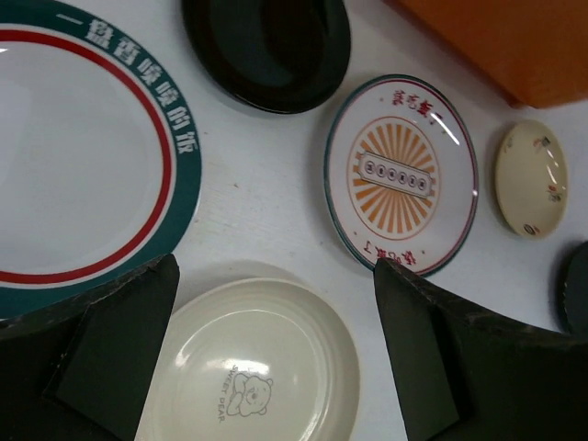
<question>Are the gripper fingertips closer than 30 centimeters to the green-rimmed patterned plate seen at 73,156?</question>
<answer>Yes.</answer>
